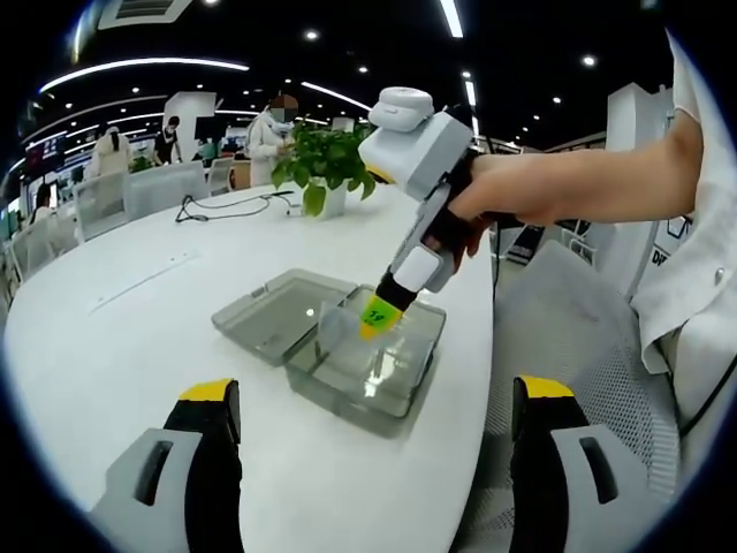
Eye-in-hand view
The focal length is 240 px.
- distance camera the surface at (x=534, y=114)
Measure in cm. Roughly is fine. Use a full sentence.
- The distance between the lens and the surface at (x=534, y=114) is 330 cm.
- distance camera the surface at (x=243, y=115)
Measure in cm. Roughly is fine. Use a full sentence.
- The distance between the lens and the surface at (x=243, y=115) is 397 cm.
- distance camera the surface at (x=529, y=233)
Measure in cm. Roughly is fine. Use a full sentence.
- The distance between the lens and the surface at (x=529, y=233) is 250 cm.
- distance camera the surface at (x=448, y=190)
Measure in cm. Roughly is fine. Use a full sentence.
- The distance between the lens and the surface at (x=448, y=190) is 14 cm.
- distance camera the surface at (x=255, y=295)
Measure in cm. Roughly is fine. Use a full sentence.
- The distance between the lens and the surface at (x=255, y=295) is 29 cm.
